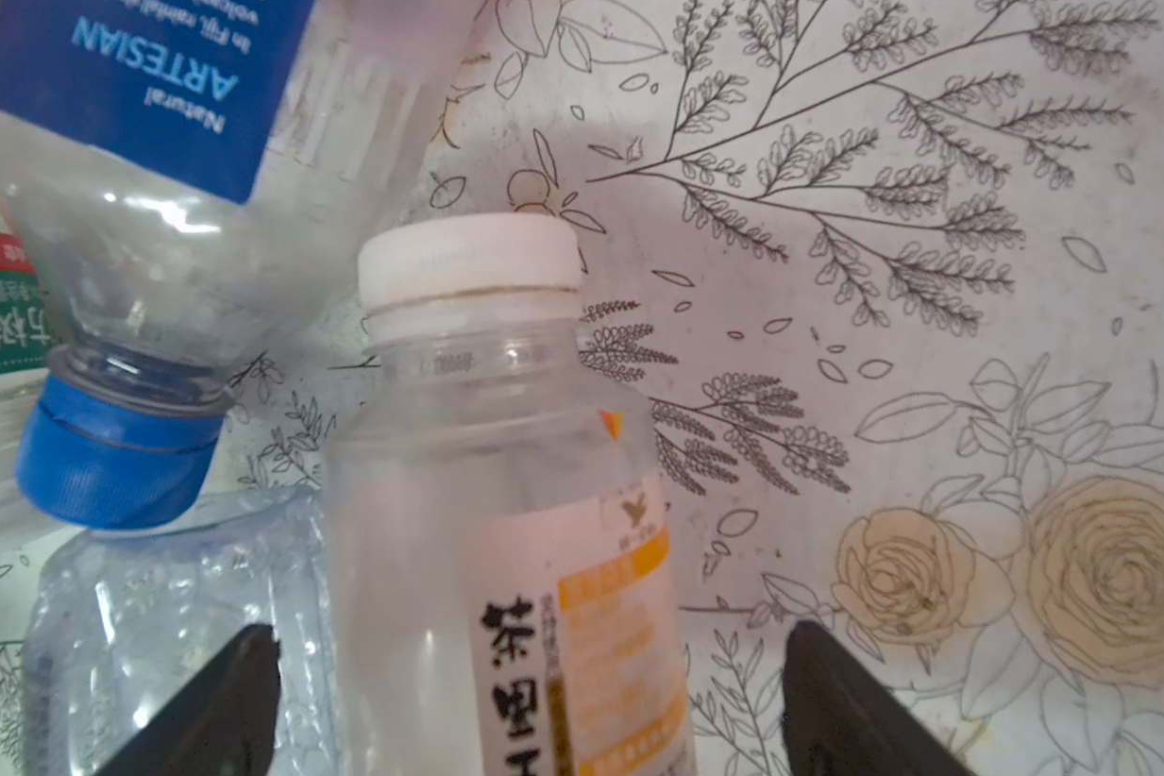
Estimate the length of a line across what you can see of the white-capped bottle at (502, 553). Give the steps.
True size ≈ 5.3 cm
Endpoints: (329, 565), (668, 543)
Apparent size = √((668 − 329)² + (565 − 543)²) = 340 px
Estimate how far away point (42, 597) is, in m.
0.10
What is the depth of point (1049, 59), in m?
0.13
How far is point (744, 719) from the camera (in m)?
0.13
